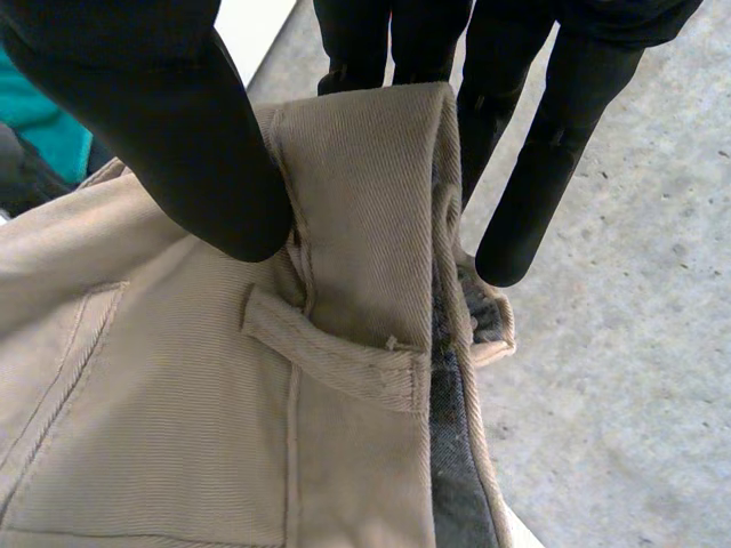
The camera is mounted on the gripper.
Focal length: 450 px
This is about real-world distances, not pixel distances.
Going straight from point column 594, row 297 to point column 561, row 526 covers 316 millimeters.
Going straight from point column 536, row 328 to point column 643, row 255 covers 153 millimeters.
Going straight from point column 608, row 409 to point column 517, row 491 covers 179 millimeters.
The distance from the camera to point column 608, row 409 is 552 millimeters.
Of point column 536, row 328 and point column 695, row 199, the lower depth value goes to point column 695, row 199.
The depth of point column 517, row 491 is 626 millimeters.
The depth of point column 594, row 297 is 541 millimeters.
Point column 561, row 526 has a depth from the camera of 596 millimeters.
